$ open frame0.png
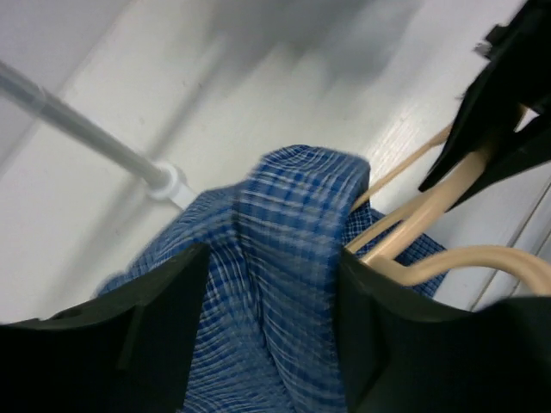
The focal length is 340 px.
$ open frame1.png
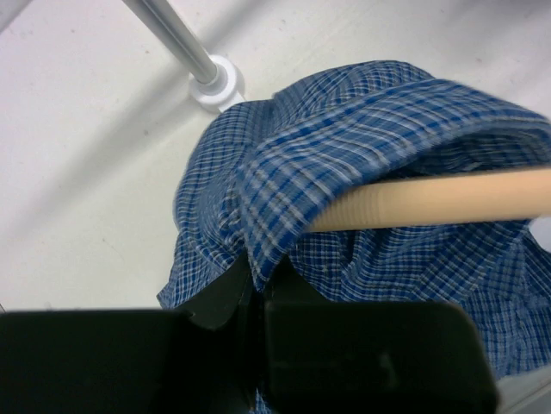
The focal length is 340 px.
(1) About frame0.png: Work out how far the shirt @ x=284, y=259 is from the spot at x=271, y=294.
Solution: Close to 2.1 centimetres.
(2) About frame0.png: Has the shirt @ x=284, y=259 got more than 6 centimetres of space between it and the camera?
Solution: Yep.
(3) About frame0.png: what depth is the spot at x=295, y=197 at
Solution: 13.4 centimetres.
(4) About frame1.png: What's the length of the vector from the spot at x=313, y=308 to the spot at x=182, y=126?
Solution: It comes to 39.9 centimetres.
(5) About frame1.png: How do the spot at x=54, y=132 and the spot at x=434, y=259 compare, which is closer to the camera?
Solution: The spot at x=434, y=259, it seems.
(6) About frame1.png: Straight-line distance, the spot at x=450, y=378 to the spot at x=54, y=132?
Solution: I get 51.6 centimetres.
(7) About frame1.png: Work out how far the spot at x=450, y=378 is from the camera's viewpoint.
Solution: It's roughly 2.8 centimetres from the lens.
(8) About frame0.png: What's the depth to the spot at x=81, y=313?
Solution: Its depth is about 7.2 centimetres.
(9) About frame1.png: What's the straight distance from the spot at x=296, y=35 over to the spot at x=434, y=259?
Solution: Just about 29.9 centimetres.
